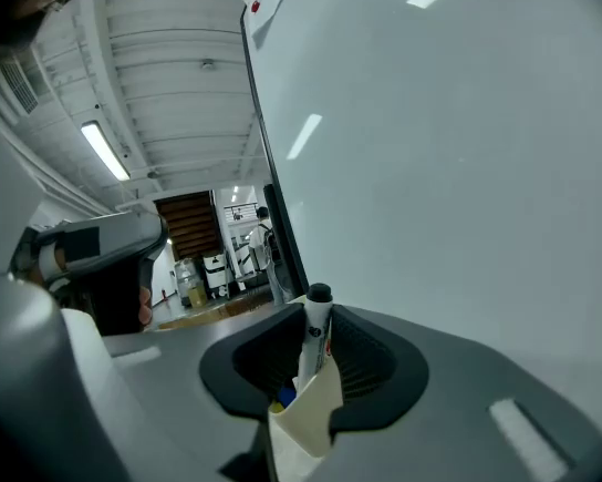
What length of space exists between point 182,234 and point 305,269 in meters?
4.572

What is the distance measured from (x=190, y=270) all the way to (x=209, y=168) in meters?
2.204

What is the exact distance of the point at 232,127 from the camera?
1986 millimetres

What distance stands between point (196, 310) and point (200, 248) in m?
1.709

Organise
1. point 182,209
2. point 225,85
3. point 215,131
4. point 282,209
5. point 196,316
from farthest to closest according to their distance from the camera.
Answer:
point 182,209 → point 196,316 → point 215,131 → point 225,85 → point 282,209

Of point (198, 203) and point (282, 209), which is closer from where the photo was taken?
point (282, 209)

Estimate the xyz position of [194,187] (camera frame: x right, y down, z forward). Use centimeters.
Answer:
(-216.3, -102.0, 300.7)

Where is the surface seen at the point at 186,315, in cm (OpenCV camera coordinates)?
(-211.1, 136.7, 269.5)

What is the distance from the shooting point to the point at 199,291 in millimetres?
3145

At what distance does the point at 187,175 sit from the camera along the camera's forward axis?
2.705m

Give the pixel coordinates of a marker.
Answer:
[315, 340]

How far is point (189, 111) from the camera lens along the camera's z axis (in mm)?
1447

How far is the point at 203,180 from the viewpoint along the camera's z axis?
3.010m

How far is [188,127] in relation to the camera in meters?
1.692

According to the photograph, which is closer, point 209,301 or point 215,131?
point 215,131

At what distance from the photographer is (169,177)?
2545 millimetres

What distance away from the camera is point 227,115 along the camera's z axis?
5.676 feet

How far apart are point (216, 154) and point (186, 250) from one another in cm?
264.9
